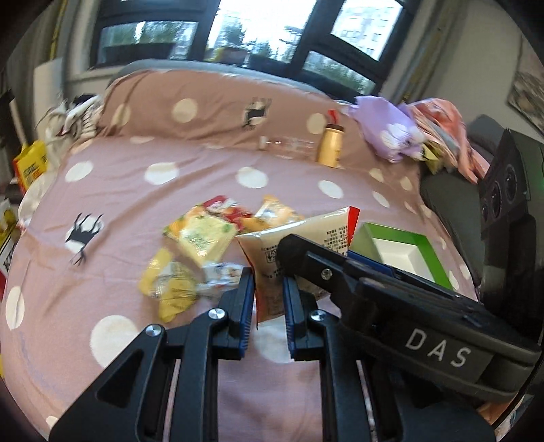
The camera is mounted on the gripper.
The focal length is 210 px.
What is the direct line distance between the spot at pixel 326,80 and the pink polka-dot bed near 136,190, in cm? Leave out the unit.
138.5
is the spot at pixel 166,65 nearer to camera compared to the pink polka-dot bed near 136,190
no
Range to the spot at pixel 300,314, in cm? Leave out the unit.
7.3
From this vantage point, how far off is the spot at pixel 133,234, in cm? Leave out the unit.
26.4
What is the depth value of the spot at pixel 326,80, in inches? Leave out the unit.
45.5
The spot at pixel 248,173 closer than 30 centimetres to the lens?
no
